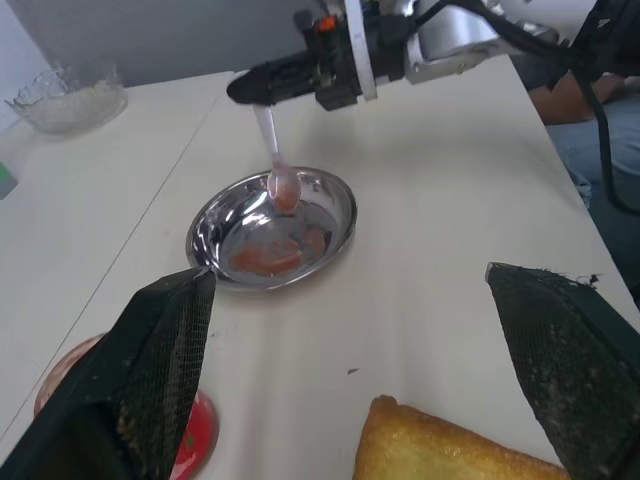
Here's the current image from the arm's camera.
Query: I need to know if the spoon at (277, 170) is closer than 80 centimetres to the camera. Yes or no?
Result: Yes.
